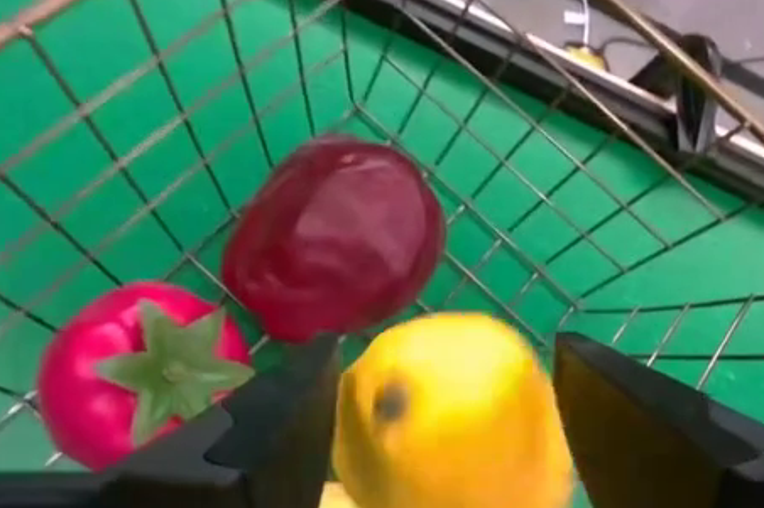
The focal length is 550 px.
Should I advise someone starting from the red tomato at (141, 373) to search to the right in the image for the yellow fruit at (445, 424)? yes
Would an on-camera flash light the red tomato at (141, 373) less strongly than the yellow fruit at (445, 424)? yes
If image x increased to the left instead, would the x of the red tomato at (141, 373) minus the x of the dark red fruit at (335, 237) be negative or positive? positive
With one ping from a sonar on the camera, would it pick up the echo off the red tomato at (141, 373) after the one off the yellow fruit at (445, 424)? yes
